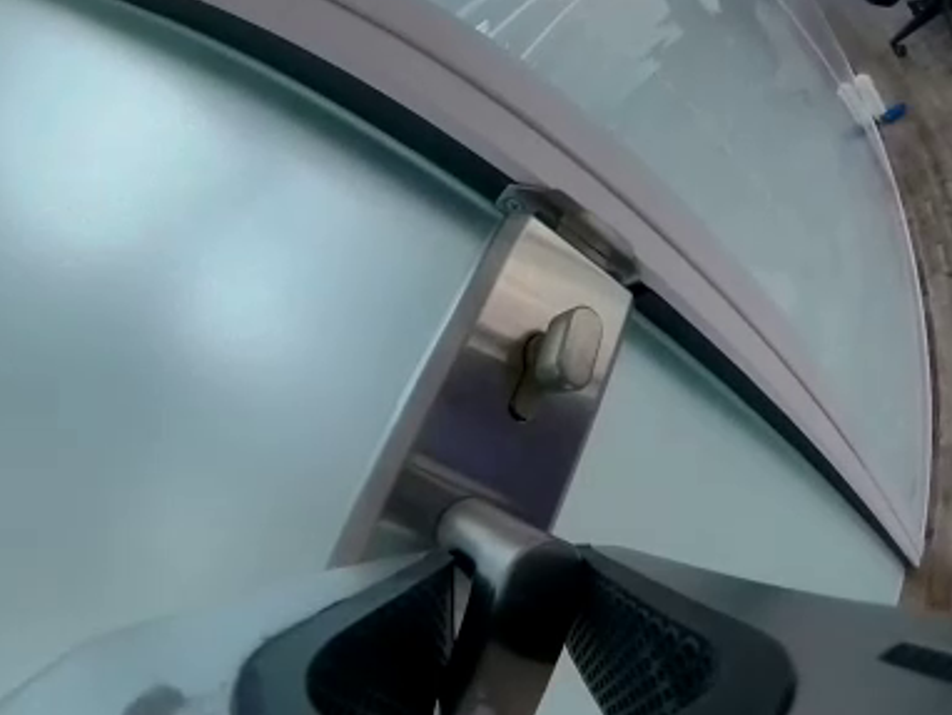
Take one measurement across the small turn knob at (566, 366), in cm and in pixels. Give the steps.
Real span ≈ 2.3 cm
Edges: (528, 354), (594, 375)
Apparent span = sqrt((594 - 528)^2 + (375 - 354)^2) = 69 px
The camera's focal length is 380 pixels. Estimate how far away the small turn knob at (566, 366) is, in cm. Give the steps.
Distance = focal length * real span / apparent span = 380 * 2.3 / 69 = 12.7 cm
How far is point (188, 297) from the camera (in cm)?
13.7
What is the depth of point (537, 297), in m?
0.128
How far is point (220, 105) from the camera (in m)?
0.142
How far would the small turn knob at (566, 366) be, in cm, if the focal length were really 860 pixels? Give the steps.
Distance = focal length * real span / apparent span = 860 * 2.3 / 69 = 28.7 cm
